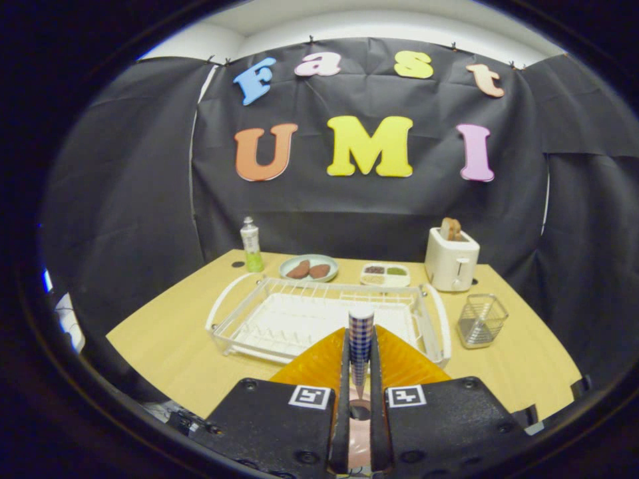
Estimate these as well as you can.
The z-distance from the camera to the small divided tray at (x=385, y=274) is 66.0 centimeters.
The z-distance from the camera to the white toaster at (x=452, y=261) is 50.5 centimeters.
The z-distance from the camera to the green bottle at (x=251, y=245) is 68.8 centimeters.
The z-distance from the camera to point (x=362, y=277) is 64.7 centimeters.
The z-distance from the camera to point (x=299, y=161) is 86.2 centimeters.
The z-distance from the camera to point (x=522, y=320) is 30.4 centimeters.
